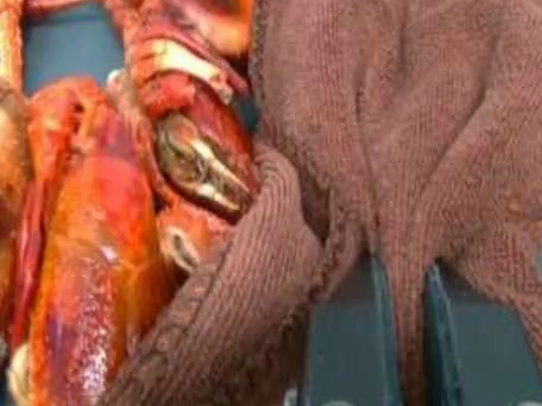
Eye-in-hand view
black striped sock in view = N
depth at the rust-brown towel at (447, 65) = 14.7 cm
